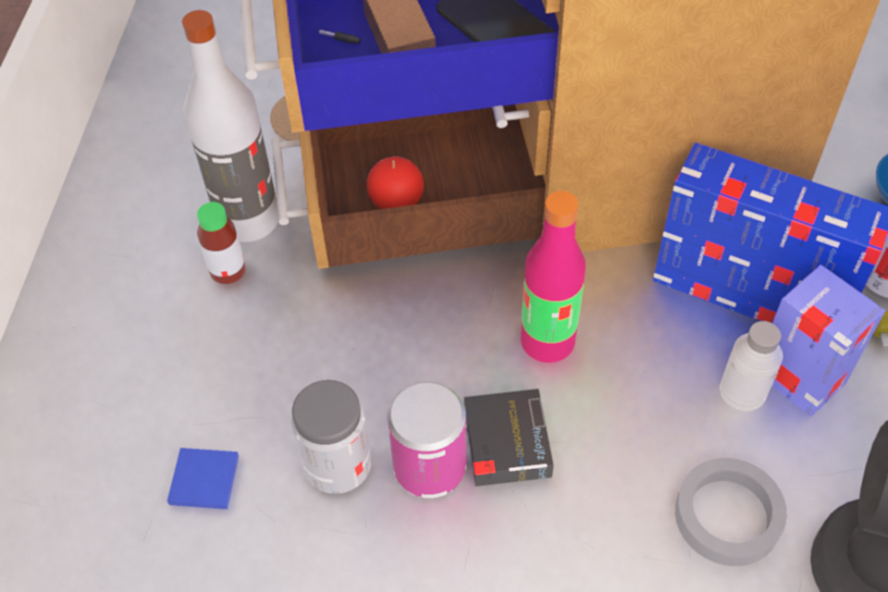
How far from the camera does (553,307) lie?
111.6cm

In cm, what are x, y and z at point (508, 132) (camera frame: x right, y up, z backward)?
(8.0, 20.2, -137.9)

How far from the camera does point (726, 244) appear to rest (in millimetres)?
1157

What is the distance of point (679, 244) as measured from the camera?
3.910 ft

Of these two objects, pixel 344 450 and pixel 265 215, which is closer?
pixel 344 450

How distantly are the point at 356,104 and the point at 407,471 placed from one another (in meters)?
0.356

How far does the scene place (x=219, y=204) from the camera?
3.957 feet

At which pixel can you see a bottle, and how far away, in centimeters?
(228, 135), 116.2 centimeters

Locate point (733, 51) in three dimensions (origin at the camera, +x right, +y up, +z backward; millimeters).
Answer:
(276, 234, -1063)

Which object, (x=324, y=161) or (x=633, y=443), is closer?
(x=633, y=443)

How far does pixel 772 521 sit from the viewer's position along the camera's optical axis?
106.5 centimetres

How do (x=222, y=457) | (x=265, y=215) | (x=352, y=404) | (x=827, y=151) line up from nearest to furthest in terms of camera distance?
(x=352, y=404), (x=222, y=457), (x=265, y=215), (x=827, y=151)

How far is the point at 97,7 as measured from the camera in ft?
4.690

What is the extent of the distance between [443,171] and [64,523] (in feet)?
1.914

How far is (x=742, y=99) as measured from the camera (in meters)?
1.120

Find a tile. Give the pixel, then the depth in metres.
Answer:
(203, 478), 1.119 metres

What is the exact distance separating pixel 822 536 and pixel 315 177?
2.116 feet

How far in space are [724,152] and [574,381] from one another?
0.285m

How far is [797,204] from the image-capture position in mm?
1099
